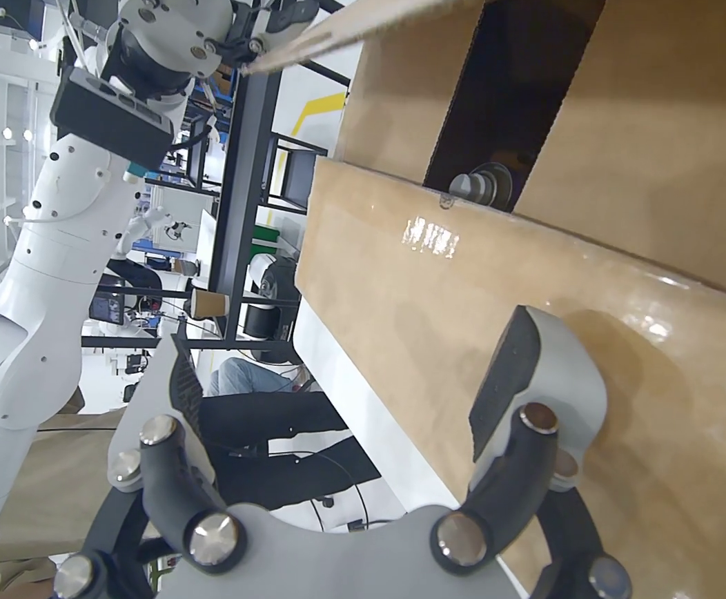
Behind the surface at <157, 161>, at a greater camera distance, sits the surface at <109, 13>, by 41 cm.
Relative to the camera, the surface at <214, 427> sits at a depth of 87 cm.
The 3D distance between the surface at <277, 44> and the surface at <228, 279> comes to 67 cm.
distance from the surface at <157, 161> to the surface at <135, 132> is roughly 2 cm
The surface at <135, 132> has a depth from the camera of 21 cm.
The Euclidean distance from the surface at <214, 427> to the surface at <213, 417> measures 3 cm.
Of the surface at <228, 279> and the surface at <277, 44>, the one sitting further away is the surface at <228, 279>.
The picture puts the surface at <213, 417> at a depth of 88 cm.
